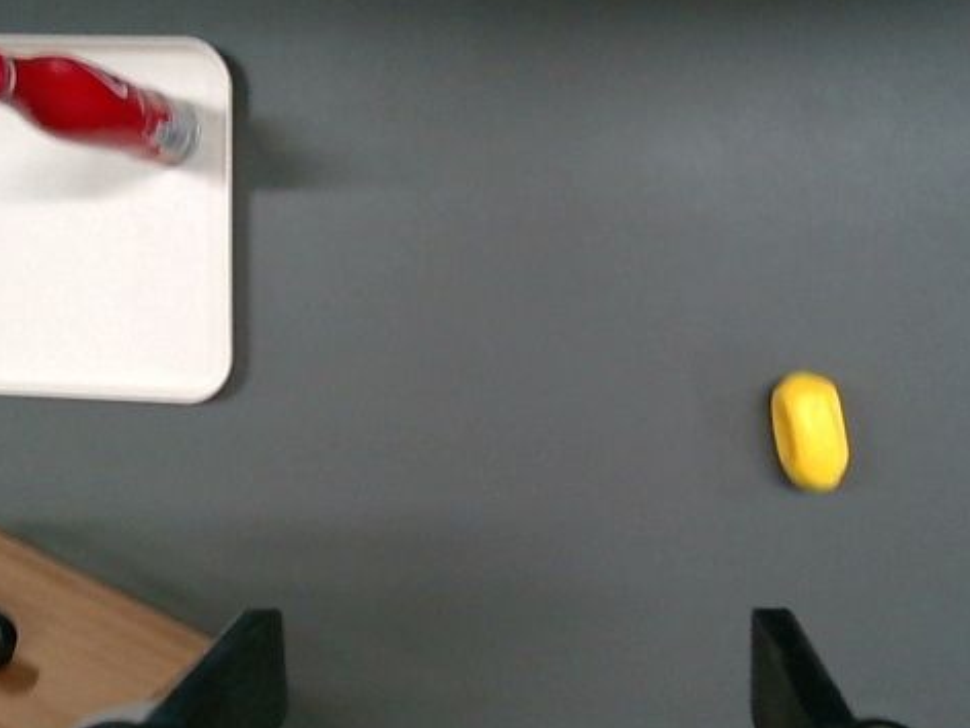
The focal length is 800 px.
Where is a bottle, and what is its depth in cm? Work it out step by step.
Position in the image: (66, 95)
Opposite edges: (54, 135), (79, 61)
Span in the image = √((79 - 54)² + (135 - 61)²) = 78 px
Real span ≈ 4.6 cm
Distance from the camera = focal length · real span / span in the image = 800 · 4.6 / 78 = 47.2 cm
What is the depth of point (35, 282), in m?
0.597
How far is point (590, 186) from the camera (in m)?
0.570
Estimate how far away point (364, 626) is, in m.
0.605
